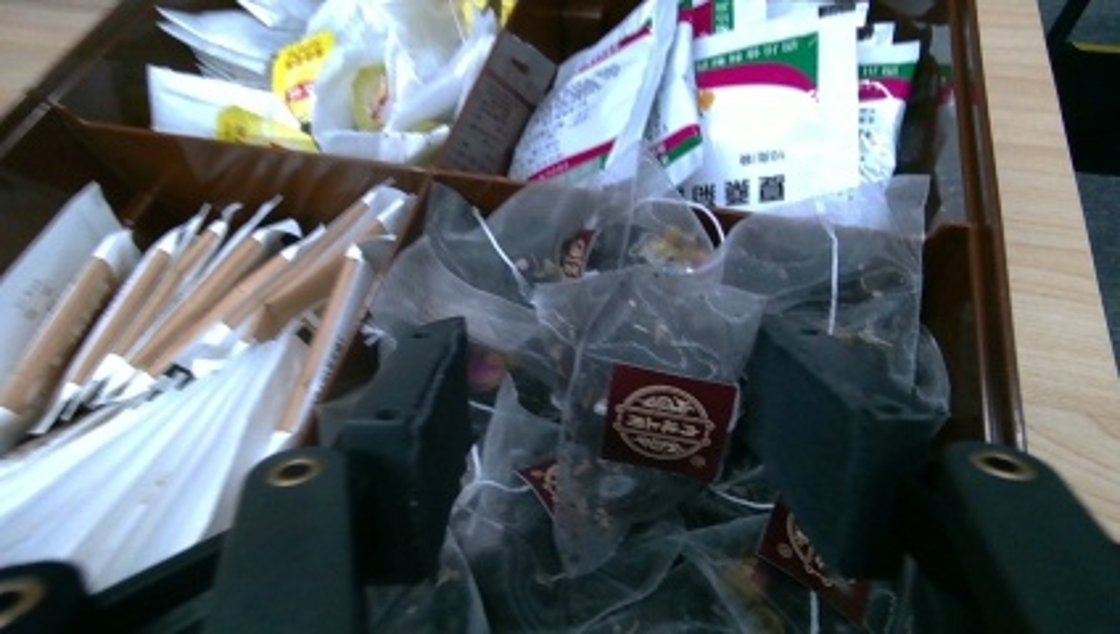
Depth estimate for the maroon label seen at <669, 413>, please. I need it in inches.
3.8 in.
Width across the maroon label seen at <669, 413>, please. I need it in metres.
0.020 m.
